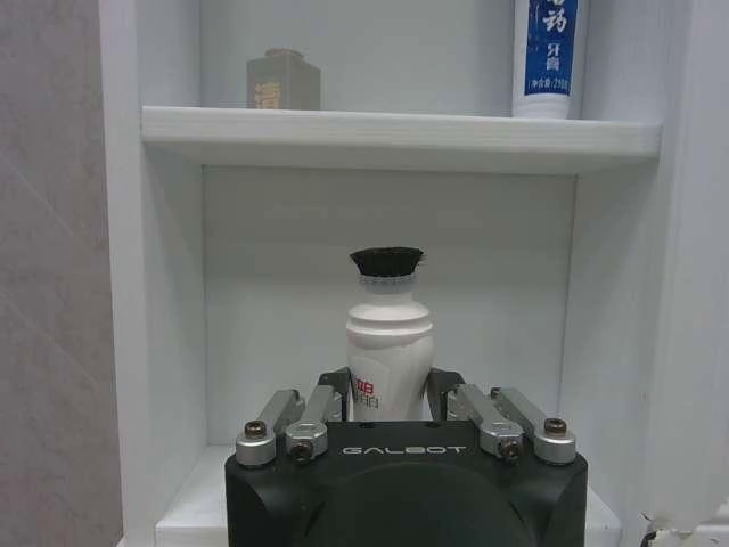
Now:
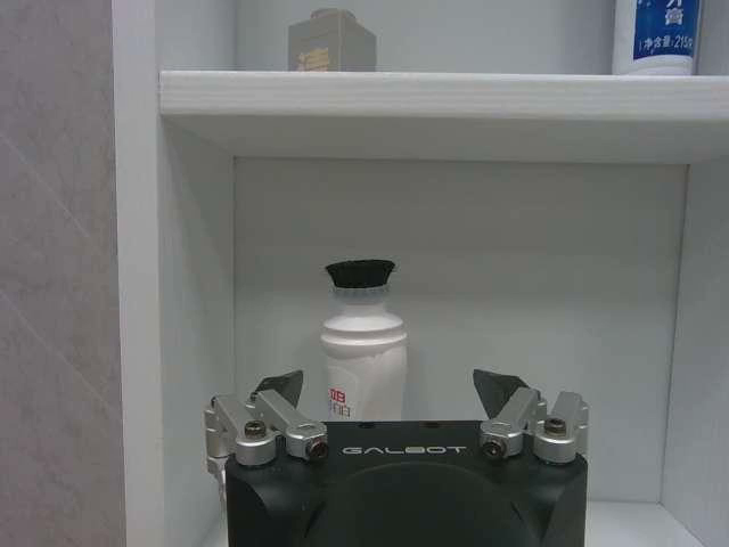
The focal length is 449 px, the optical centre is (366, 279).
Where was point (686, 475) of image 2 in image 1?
[569, 423]
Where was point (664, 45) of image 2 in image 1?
[546, 85]
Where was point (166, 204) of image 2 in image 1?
[148, 212]
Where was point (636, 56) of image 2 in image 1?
[526, 92]
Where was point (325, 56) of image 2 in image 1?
[276, 89]
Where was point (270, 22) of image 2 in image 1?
[231, 49]
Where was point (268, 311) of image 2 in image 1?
[233, 297]
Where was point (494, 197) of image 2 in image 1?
[422, 201]
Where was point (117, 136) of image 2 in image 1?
[108, 158]
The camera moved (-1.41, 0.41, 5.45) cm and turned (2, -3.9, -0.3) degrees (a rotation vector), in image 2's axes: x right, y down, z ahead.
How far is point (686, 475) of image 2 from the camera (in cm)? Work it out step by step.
In image 1: (569, 423)
Lens distortion: small
With the camera's turn undone = (569, 423) rotated by (-2, 3.9, 0.3) degrees = (609, 447)
Parallax in x = 609 - 686 = -77 px
Pixels from centre = 609 - 366 = 243 px
Depth = (focal length × move right - pixels from centre × move ahead) / parallax = (449 × (-1.41) - 243 × 5.45) / (-77) = (-633.09 - 1324.35) / (-77) = -1957.44 / (-77) = 25.4 cm
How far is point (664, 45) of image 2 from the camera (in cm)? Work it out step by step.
In image 1: (546, 85)
Lens distortion: small
With the camera's turn undone = (546, 85) rotated by (-2, 3.9, 0.3) degrees = (581, 99)
Parallax in x = 581 - 664 = -83 px
Pixels from centre = 581 - 366 = 215 px
Depth = (focal length × move right - pixels from centre × move ahead) / parallax = (449 × (-1.41) - 215 × 5.45) / (-83) = (-633.09 - 1171.75) / (-83) = -1804.84 / (-83) = 21.7 cm
